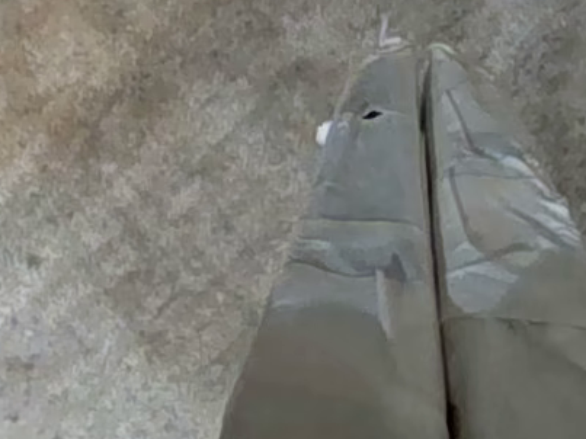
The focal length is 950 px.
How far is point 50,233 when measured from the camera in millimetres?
569

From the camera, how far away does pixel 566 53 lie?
20.99 inches

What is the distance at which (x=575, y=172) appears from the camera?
1.783ft

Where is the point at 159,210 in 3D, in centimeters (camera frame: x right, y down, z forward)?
(-7.8, -0.7, 56.2)

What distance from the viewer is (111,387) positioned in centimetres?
58.2

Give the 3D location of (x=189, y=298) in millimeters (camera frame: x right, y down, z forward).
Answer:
(-61, 46, 570)

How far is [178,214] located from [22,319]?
11.4 cm

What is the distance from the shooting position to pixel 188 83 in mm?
550

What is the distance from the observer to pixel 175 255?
0.566 m

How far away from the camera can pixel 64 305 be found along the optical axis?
57.6 centimetres

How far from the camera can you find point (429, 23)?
0.535 meters

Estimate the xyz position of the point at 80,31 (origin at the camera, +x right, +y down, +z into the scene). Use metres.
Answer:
(-0.124, -0.111, 0.549)

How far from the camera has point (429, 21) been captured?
53.5 cm
